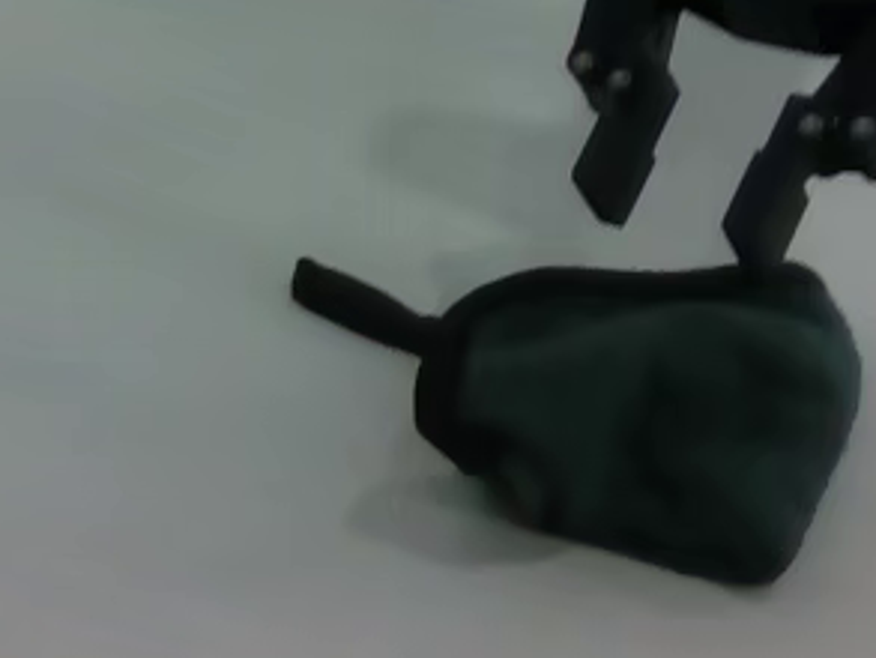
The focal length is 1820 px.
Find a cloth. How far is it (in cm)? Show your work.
Location: (659, 420)
Opposite edges: (574, 540), (577, 271)
Size in the image = √((577 - 574)² + (540 - 271)²) = 269 px
Physical size ≈ 5.6 cm
Depth = focal length × physical size / size in the image = 1820 × 5.6 / 269 = 37.9 cm
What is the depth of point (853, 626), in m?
0.366
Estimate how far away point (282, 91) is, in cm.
57.0
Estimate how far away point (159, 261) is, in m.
0.475
